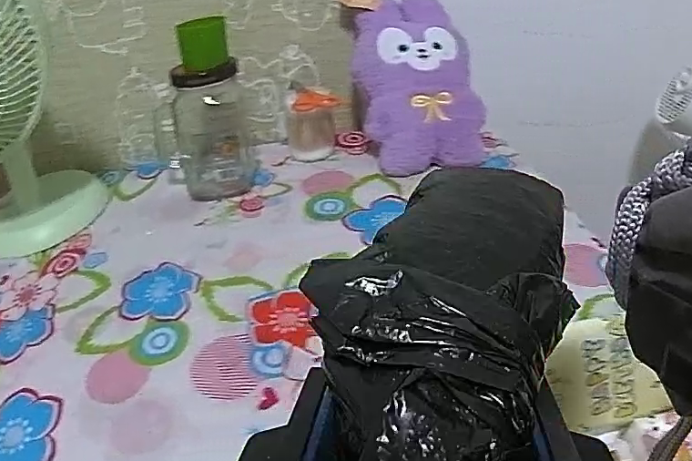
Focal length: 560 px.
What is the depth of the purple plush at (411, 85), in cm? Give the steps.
True size: about 11.7 cm
Edges: (365, 95), (469, 74)
Size in pixels = sqrt((469 - 365)^2 + (95 - 74)^2) = 106 px
Depth = focal length * true size / size in pixels = 560 * 11.7 / 106 = 61.8 cm
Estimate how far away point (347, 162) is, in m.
0.633
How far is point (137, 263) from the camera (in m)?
0.468
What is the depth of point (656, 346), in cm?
11.4
